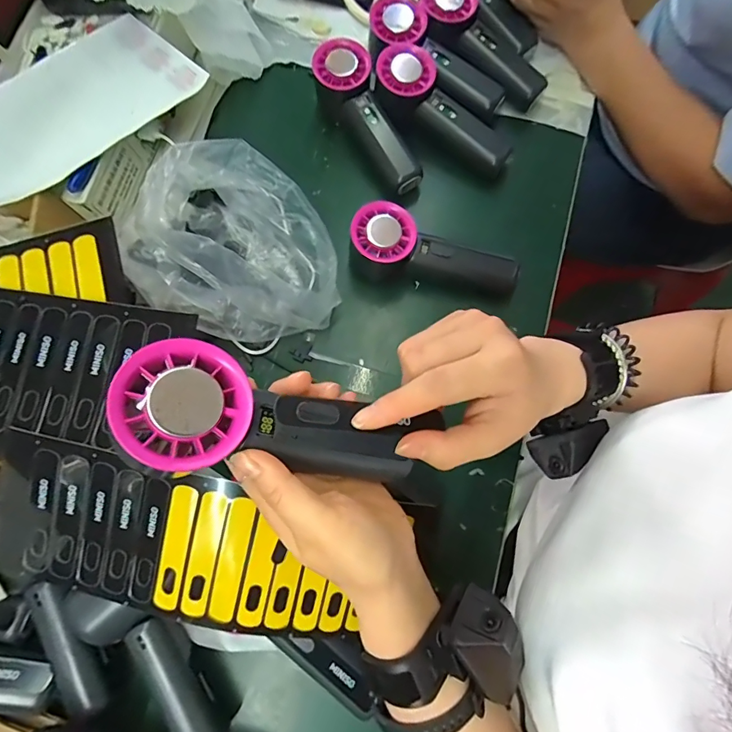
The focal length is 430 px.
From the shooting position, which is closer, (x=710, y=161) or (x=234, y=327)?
(x=234, y=327)

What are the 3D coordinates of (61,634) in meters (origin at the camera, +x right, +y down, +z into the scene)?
(-0.221, 0.195, 0.320)

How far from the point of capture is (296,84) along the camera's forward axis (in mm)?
465

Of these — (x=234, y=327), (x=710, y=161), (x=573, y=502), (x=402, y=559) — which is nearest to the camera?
(x=402, y=559)

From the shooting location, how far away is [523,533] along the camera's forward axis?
0.36 metres

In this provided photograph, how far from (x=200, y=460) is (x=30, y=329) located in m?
0.22

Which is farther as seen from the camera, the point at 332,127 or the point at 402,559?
the point at 332,127

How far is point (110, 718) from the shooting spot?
0.32 m

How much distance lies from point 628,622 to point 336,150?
0.46m

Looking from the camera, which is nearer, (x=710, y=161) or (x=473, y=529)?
(x=473, y=529)

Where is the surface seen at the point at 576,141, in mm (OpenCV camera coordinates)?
(227, -242, 453)

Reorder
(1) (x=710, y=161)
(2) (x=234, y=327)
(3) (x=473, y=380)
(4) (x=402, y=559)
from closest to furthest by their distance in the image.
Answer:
(3) (x=473, y=380), (4) (x=402, y=559), (2) (x=234, y=327), (1) (x=710, y=161)

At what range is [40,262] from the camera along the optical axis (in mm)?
325

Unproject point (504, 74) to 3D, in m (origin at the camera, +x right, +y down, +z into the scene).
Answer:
(0.142, -0.300, 0.432)

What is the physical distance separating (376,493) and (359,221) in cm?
23.8

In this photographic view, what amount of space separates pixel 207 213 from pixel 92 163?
99mm

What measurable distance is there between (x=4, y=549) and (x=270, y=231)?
1.025ft

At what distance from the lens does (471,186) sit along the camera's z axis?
449 mm

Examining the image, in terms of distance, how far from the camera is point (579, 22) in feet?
1.39

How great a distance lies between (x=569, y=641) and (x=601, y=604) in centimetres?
2.4

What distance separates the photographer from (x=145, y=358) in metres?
0.19

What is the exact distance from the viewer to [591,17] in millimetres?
413

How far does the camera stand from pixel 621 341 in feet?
0.97
